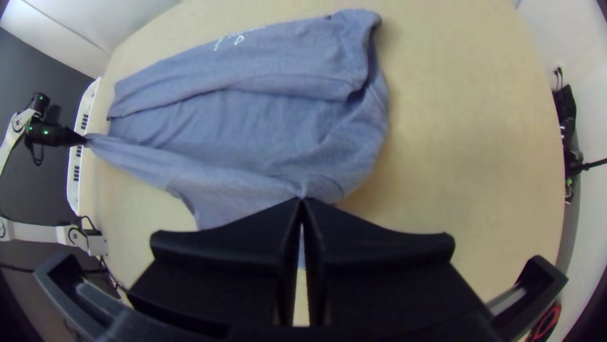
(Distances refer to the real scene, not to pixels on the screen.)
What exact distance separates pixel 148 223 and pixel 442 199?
1.448 feet

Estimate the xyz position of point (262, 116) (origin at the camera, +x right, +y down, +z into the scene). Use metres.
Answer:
(-0.052, -0.036, 0.265)

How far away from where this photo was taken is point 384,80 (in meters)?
0.226

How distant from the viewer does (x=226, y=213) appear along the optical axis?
22.2cm

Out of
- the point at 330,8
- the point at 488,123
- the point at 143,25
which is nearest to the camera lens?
the point at 488,123

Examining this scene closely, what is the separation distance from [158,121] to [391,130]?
373 millimetres

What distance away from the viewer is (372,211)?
206 millimetres

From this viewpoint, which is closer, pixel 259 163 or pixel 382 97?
pixel 382 97

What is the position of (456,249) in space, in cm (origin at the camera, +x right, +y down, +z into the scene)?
(16.1, 11.0, 16.7)

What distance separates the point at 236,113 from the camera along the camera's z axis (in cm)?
27.7

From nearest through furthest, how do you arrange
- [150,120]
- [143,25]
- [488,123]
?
[488,123] → [150,120] → [143,25]

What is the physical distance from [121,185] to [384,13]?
0.587 meters

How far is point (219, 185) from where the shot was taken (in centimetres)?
21.6

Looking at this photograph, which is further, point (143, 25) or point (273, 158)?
point (143, 25)

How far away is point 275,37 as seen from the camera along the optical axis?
26.2 centimetres

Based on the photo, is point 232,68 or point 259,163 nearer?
point 259,163

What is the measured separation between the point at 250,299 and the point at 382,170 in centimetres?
19.7

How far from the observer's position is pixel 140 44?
0.452 meters

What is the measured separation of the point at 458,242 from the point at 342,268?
0.705 feet

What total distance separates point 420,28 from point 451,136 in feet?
0.494

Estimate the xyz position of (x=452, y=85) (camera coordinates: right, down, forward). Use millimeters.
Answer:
(173, -69, 204)

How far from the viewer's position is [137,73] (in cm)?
38.7

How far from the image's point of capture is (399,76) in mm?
226
